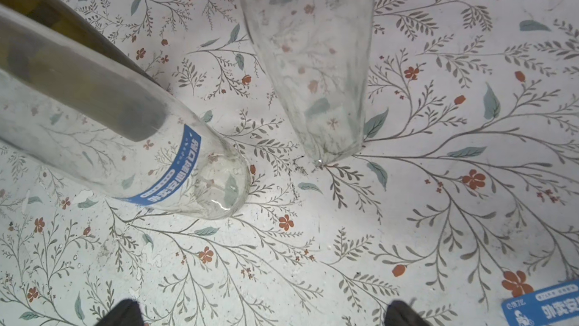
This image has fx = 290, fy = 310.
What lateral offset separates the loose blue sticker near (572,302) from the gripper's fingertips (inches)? It's 8.6 inches right.
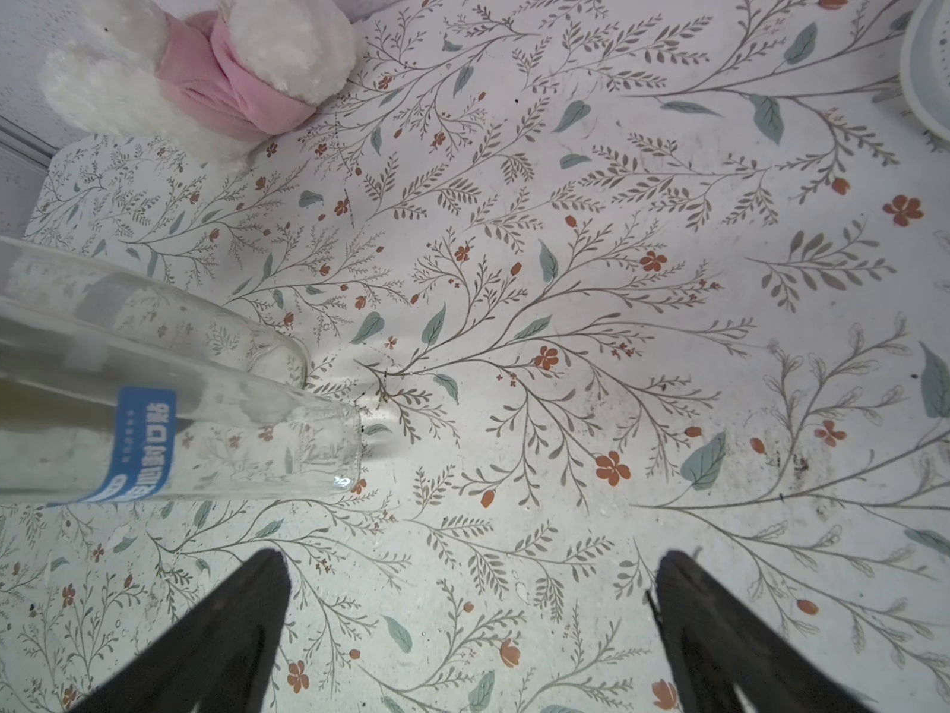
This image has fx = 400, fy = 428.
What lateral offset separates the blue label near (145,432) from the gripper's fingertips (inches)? It's 5.4 inches left.
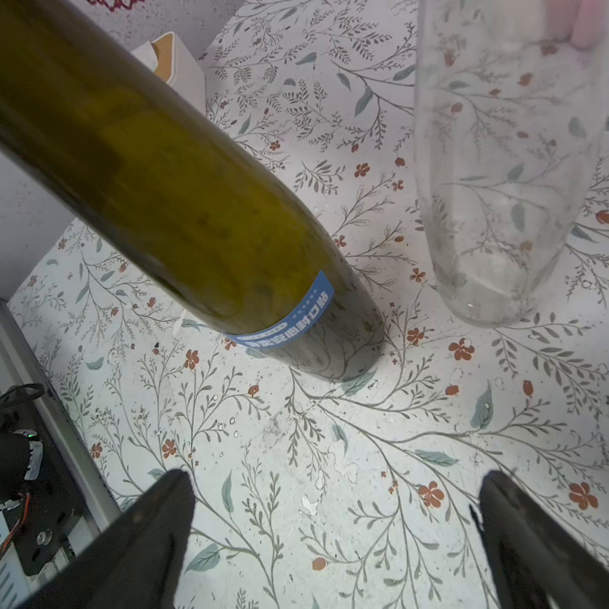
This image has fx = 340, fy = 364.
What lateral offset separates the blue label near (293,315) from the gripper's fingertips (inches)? It's 0.8 inches left.
